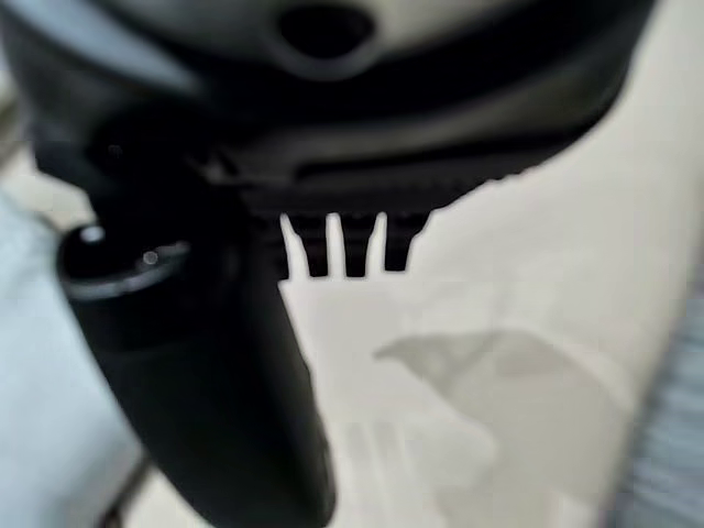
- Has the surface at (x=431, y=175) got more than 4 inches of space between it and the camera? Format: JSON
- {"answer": false}
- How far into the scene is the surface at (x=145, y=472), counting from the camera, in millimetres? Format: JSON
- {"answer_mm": 359}
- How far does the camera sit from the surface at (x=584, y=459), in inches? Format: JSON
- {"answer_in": 8.8}
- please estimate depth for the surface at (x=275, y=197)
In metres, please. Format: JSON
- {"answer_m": 0.067}
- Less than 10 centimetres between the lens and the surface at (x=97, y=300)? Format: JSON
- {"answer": true}
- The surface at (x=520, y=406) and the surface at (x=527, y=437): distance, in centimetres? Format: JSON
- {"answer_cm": 2.0}
